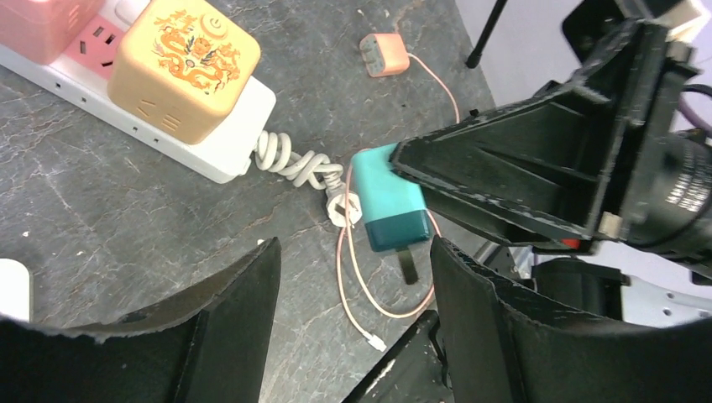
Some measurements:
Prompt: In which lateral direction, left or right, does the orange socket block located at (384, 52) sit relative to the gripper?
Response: I'm going with right.

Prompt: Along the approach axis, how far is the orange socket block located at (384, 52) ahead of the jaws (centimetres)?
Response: That'd be 28.1 cm.

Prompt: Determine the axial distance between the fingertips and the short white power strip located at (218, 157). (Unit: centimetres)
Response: Close to 9.6 cm.

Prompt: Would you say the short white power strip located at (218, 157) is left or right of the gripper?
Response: Left, I think.

